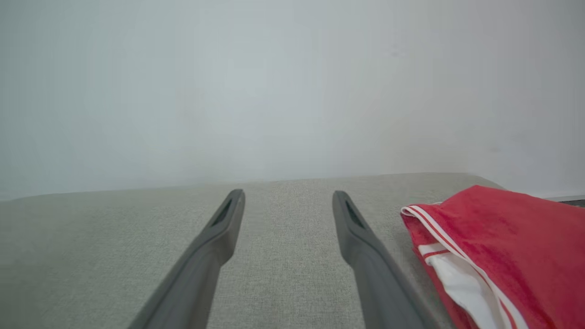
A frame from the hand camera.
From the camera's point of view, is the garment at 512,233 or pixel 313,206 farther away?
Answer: Pixel 313,206.
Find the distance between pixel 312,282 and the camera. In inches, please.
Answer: 8.4 inches.
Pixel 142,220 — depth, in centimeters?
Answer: 32.1 centimeters.
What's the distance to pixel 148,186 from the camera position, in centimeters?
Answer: 71.2 centimeters.
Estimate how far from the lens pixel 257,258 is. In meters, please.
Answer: 0.243 meters.
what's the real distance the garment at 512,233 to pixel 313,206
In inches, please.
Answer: 8.3 inches.
